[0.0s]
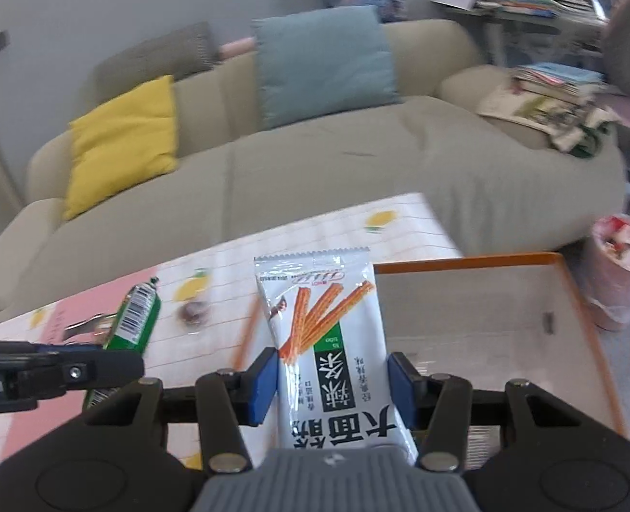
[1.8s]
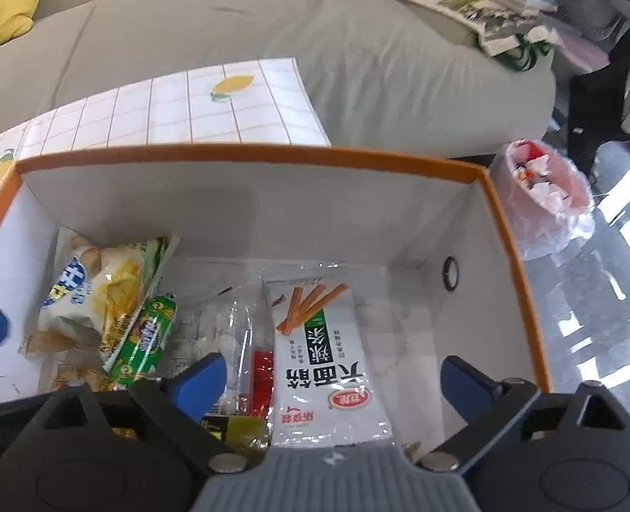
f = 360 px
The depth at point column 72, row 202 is 0.200 m.
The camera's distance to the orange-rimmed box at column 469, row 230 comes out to 0.204 m.
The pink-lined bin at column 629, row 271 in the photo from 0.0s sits 0.556 m from the camera.
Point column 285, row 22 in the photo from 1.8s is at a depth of 0.507 m.
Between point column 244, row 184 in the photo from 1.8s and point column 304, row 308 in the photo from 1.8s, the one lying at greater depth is point column 304, row 308 in the photo from 1.8s.
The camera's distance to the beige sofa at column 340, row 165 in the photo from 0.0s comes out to 0.770 m.
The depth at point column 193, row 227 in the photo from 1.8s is 0.231 m.
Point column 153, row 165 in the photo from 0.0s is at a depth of 0.997 m.
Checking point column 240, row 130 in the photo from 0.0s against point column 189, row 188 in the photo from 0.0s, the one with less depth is point column 189, row 188 in the photo from 0.0s.
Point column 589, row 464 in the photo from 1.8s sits 0.043 m from the camera.
